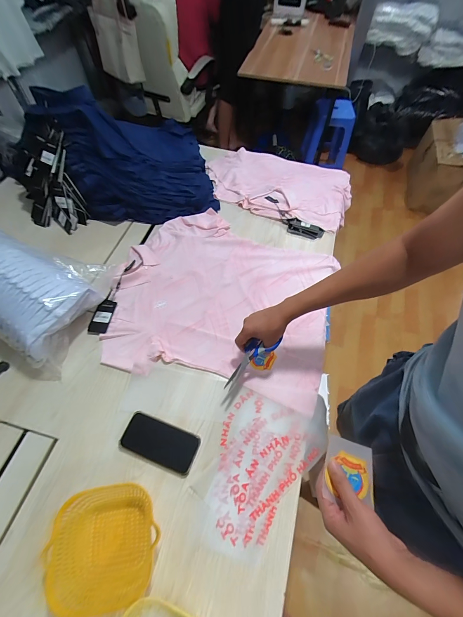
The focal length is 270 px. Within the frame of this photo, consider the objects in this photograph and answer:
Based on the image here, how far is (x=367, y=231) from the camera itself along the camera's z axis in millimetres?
1869

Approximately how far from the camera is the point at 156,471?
1.800ft

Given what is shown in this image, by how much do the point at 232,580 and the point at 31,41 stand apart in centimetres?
268.7

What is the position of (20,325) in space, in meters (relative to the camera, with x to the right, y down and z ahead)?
(-0.449, 0.038, 0.582)

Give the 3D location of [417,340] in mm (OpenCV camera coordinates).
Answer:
(1032, 179, 1456)

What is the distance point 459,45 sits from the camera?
1.790 metres

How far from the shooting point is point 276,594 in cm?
45.0

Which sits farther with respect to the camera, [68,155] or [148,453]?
[68,155]

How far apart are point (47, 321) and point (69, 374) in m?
0.148

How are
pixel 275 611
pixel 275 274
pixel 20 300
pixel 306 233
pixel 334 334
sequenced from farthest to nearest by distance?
pixel 334 334 → pixel 306 233 → pixel 275 274 → pixel 20 300 → pixel 275 611

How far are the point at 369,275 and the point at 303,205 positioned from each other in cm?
56.0

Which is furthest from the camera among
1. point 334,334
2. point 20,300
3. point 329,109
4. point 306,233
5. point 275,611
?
point 329,109

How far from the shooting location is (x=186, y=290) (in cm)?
77.8

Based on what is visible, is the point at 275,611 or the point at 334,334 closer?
the point at 275,611

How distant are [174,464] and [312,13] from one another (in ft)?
8.783

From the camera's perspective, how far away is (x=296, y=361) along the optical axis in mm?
672

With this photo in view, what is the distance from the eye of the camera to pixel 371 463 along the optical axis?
40.2 cm

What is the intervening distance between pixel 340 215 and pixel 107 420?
94.1cm

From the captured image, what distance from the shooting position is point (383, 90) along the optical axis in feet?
6.839

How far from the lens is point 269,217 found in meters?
0.934

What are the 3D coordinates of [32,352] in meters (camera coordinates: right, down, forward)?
(-0.439, 0.098, 0.600)

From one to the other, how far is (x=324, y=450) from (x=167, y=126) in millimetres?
1123

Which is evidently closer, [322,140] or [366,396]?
[366,396]
